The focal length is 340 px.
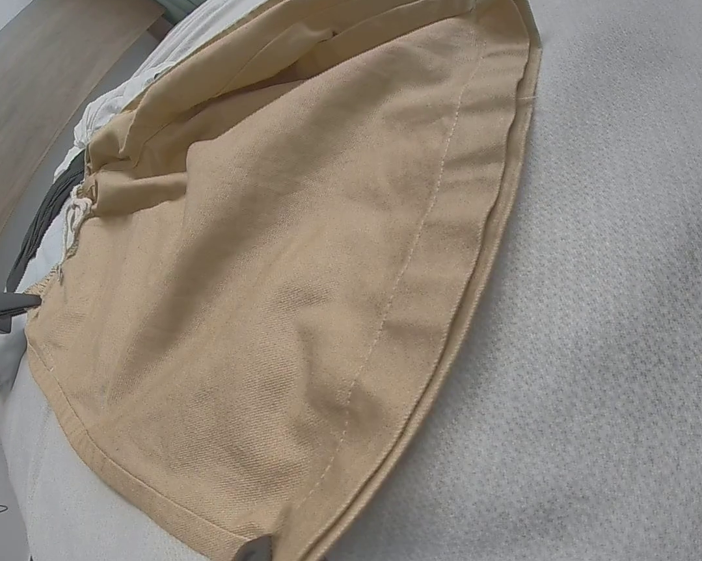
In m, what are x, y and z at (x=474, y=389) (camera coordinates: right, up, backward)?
(0.029, -0.023, -0.073)

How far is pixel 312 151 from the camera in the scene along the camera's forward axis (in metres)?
0.138

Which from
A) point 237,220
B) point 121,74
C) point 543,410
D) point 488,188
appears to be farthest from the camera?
point 121,74

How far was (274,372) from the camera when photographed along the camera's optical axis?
0.097 m

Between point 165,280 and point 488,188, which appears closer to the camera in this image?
point 488,188

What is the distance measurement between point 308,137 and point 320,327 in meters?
0.084

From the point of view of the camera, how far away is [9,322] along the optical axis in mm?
284

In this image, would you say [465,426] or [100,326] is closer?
[465,426]

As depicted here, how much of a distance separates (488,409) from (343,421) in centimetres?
3.5

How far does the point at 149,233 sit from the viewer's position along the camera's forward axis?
7.80 inches

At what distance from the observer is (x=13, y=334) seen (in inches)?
12.08

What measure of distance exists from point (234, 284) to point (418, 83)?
111 mm

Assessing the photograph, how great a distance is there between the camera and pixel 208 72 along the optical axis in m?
0.183

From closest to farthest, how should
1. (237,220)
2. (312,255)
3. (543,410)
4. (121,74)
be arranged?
(543,410), (312,255), (237,220), (121,74)

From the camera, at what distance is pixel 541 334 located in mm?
72

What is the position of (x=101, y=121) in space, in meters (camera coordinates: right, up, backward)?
(-0.419, 0.313, -0.491)

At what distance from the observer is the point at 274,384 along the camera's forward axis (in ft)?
0.311

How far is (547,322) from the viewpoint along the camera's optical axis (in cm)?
7.3

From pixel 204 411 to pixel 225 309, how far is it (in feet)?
0.139

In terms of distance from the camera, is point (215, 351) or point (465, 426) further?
point (215, 351)

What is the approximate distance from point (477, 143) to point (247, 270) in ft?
0.303

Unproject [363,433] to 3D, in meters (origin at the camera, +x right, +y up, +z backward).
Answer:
(0.004, -0.036, -0.075)

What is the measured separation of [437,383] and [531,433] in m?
0.023
